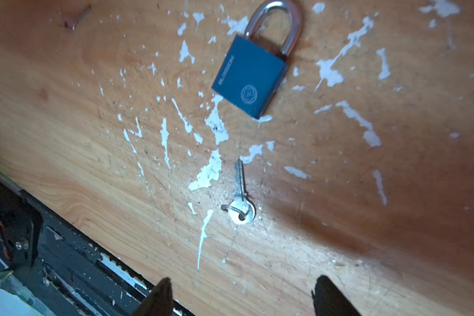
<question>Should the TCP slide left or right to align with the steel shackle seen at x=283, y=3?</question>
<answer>right</answer>
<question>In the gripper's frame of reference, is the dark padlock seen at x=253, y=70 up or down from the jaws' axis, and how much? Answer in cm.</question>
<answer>8 cm up</answer>
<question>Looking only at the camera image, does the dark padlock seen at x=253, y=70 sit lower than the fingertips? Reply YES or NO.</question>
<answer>NO</answer>
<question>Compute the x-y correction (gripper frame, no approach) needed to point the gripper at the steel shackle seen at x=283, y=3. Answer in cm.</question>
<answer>2 cm right, 11 cm up</answer>
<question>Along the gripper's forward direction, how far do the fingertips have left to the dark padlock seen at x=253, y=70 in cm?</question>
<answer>8 cm</answer>
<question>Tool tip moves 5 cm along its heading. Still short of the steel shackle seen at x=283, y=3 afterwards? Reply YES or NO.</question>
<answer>YES</answer>
